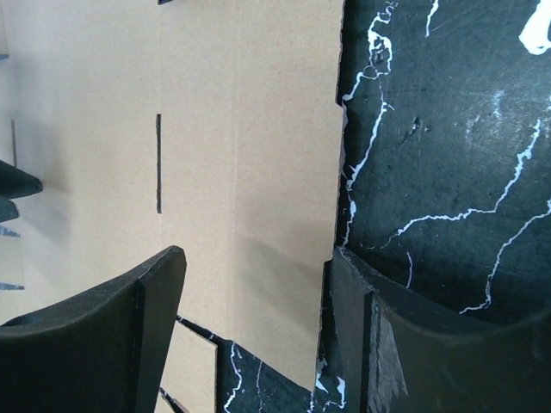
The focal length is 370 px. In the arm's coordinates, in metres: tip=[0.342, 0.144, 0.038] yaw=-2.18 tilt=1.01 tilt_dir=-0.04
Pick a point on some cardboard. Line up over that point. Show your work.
Cardboard: at (220, 64)
Where the gripper would land: (290, 246)
Offset right in the image ≈ -0.041 m
Offset up in the image ≈ 0.087 m
Image right, in the arm's axes = (cos(yaw), sin(yaw)) = (cos(-2.18), sin(-2.18)) = (-0.572, -0.820)
Image up, in the arm's axes = (-sin(yaw), cos(yaw)) = (0.820, -0.572)
Move = offset right · image right + offset up · image up = -0.041 · (-0.572, -0.820) + 0.087 · (0.820, -0.572) = (0.095, -0.016) m
Target = tip + move = (0.342, 0.144) + (0.095, -0.016) = (0.437, 0.128) m
Distance to move = √(0.095² + (-0.016)²) = 0.096 m
Already lined up (within 0.02 m)? 0.096 ≥ 0.02, so no
